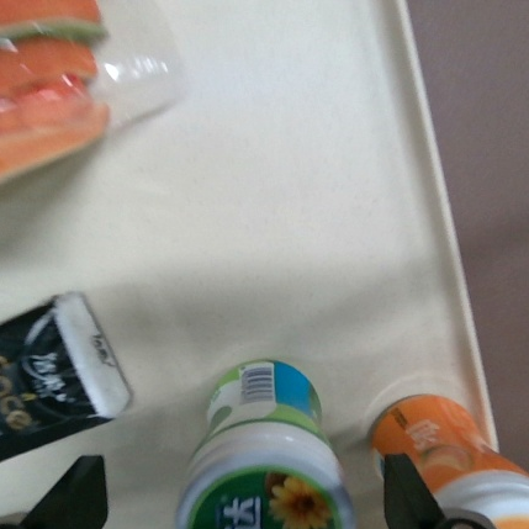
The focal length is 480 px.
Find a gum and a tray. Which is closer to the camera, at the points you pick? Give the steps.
Gum: at (264, 495), depth ≈ 13.9 cm
Tray: at (299, 210), depth ≈ 20.1 cm
Depths: 13.9 < 20.1
Closer to the camera: gum
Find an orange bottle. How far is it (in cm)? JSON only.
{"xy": [459, 463], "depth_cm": 17.2}
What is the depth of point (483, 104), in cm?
19.6
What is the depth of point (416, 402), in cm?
21.6
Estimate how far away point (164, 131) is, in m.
0.192
